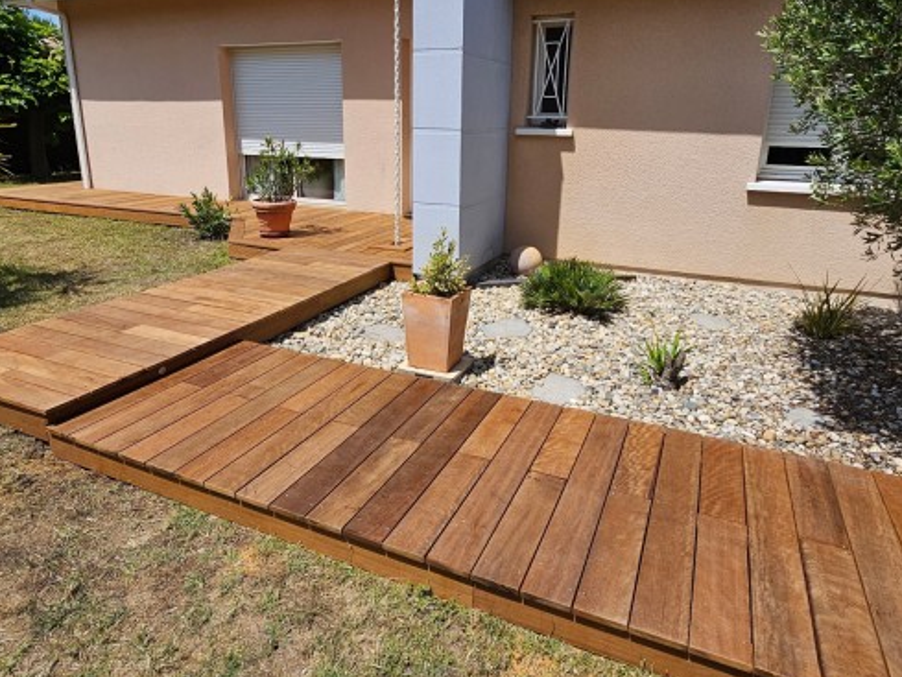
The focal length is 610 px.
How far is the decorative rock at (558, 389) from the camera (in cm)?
394.5
